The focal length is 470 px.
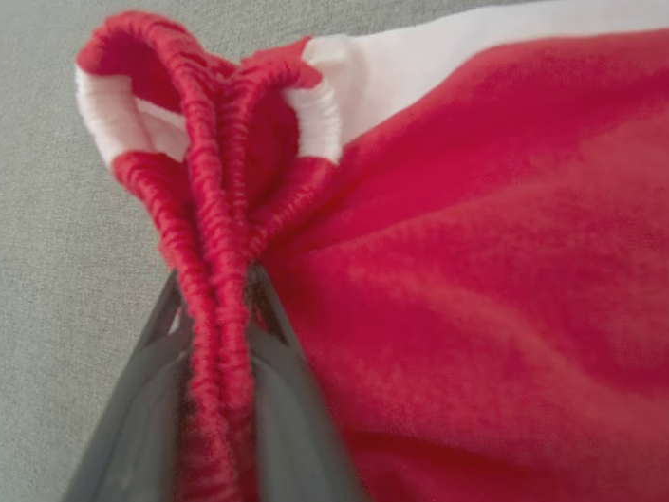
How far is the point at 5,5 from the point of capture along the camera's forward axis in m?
0.40

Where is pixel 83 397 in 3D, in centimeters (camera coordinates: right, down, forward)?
(-12.0, 7.1, 20.2)

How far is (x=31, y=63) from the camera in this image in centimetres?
31.0

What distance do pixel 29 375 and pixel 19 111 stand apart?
0.19m

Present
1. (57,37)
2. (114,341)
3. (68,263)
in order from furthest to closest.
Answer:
(57,37) > (68,263) > (114,341)

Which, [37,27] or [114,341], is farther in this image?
[37,27]

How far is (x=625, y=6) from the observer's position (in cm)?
13.9

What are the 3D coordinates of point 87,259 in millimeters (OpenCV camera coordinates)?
(-126, 4, 218)

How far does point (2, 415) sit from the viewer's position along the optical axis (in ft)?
0.78

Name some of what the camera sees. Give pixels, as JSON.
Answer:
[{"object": "elastic waistband", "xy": [214, 171]}]

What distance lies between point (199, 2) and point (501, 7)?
0.483 feet

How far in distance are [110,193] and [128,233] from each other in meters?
0.03

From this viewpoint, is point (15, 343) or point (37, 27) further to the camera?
point (37, 27)

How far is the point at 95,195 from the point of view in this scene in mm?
224

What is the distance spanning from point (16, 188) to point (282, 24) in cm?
20.9

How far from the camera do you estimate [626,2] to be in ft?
0.46

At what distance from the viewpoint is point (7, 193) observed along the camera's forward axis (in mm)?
275

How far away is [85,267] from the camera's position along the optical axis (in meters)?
0.22
